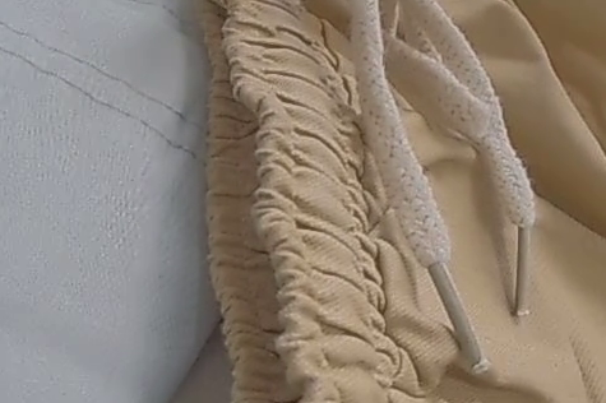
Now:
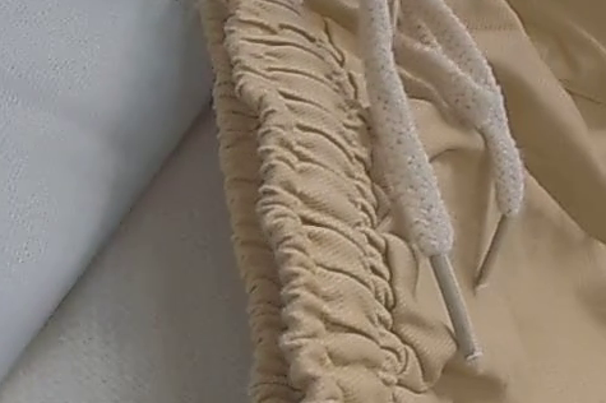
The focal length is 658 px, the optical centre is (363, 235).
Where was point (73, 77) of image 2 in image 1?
[56, 275]
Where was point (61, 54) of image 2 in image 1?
[40, 240]
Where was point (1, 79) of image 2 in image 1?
out of view
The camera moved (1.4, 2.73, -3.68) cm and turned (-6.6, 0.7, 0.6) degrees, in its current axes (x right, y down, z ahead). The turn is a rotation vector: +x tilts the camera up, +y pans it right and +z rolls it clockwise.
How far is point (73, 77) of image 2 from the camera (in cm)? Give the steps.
In image 1: (56, 275)
Lens distortion: too large to triangulate
Depth by eye ≈ 12.2 cm
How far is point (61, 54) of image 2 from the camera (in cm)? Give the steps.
In image 1: (40, 240)
Lens distortion: too large to triangulate
Depth by eye ≈ 12.1 cm
